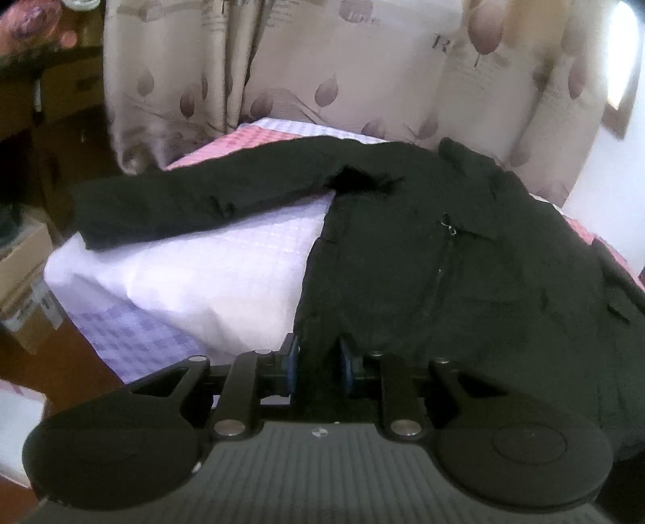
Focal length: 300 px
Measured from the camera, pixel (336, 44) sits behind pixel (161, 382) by 45.6 cm.
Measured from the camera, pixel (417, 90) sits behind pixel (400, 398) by 50.9 cm.
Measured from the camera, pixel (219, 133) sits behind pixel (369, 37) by 12.6 cm.
